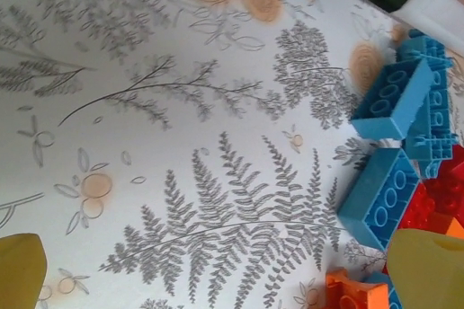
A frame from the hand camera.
Input: 70 mm of clearance, enough for the blue brick near x=374, y=206? (Y/N)
Output: Y
Input: The blue brick near x=374, y=206 — how long is it?
Output: About 69 mm, I think.
